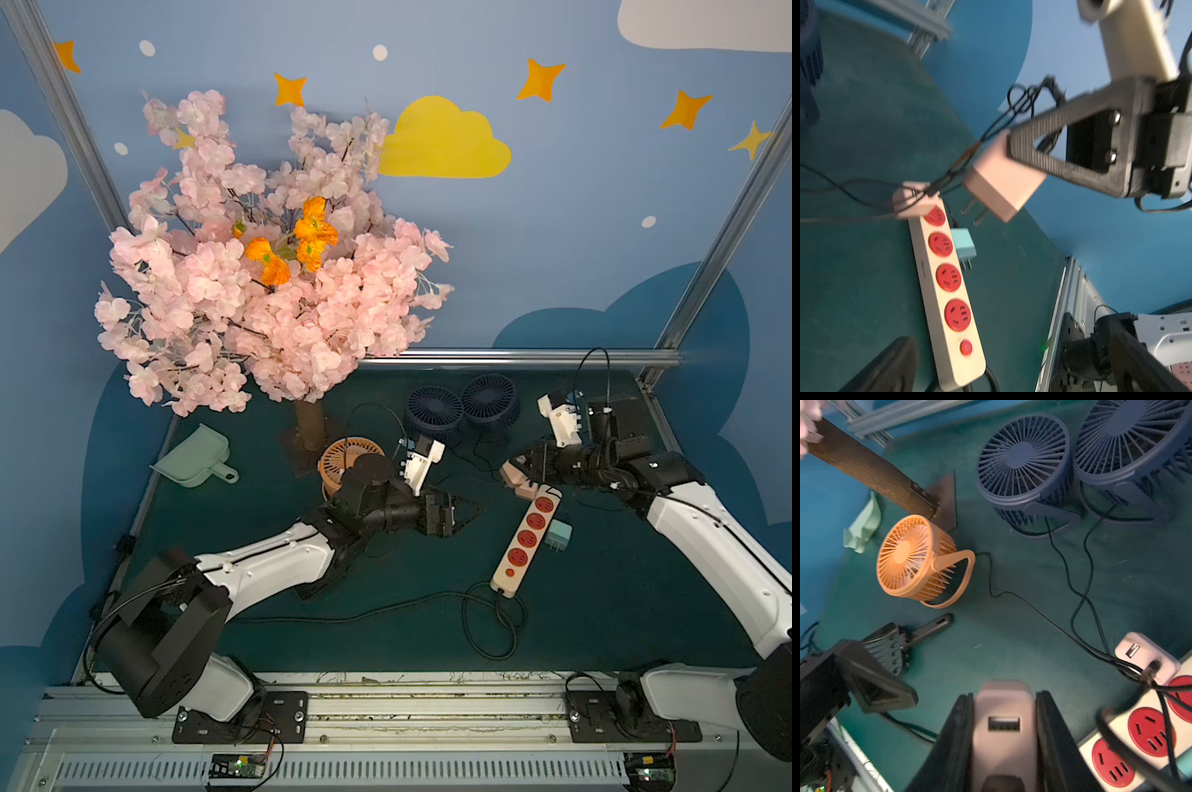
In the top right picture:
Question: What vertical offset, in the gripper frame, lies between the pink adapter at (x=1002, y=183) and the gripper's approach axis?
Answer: Up: 4.3 cm

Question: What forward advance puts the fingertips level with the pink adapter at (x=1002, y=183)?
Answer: About 5.5 cm

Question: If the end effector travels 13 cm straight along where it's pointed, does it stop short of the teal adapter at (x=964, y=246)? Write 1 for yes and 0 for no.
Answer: 1

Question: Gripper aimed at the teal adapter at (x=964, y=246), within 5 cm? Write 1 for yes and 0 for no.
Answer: 0

